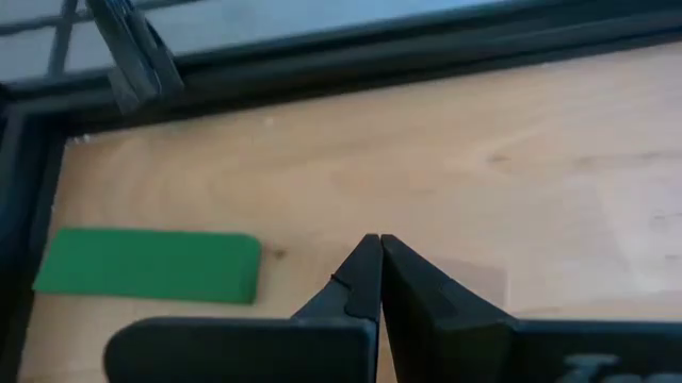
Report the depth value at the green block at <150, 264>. 12.6 centimetres.
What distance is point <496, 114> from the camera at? 15.2 centimetres.
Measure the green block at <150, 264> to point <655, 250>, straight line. 19.0 centimetres.
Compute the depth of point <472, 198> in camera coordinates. 13.9 centimetres.
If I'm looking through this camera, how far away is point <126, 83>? 14.1 centimetres.
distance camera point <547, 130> 14.8 centimetres.
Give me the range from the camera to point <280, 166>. 14.8 centimetres.
